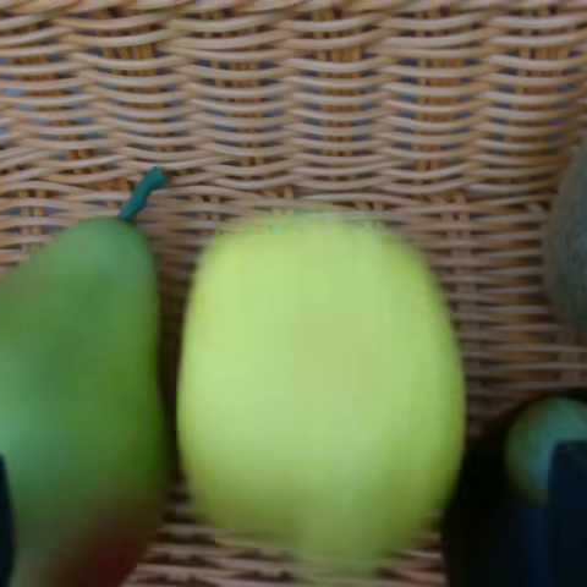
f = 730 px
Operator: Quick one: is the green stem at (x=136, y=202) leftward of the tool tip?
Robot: yes
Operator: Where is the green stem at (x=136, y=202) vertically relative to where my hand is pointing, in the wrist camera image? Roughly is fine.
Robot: Nudge it 1cm up.
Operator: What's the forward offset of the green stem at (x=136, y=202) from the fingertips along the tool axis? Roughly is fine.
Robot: About 13cm.
